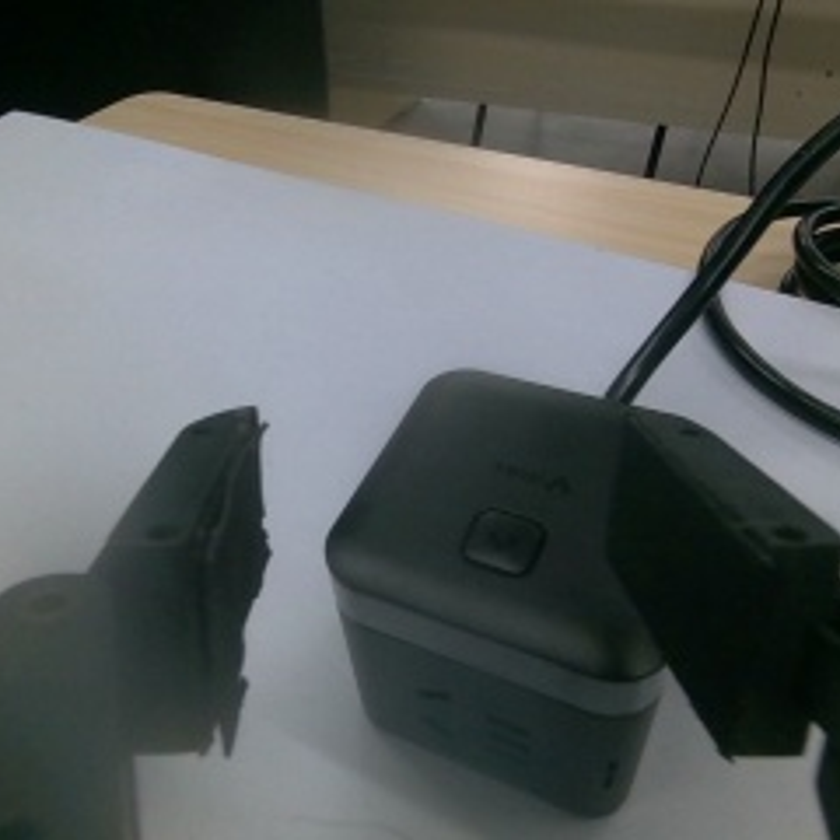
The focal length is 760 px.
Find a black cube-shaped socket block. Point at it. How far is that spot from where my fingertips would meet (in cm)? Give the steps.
Where the fingertips would meet: at (430, 463), depth ≈ 11.2 cm
Black cube-shaped socket block: at (495, 561), depth ≈ 12.5 cm
Forward = object depth - fingertip depth = 12.5 - 11.2 = 1.3 cm
Right of the fingertips ≈ 1.2 cm
Down from the fingertips ≈ 1.7 cm
Total distance = sqrt(forward^2 + right^2 + down^2) = sqrt(1.3^2 + 1.2^2 + 1.7^2) = 2.5 cm
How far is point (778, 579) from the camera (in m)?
0.067
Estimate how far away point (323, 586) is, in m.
0.195
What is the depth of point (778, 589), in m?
0.067
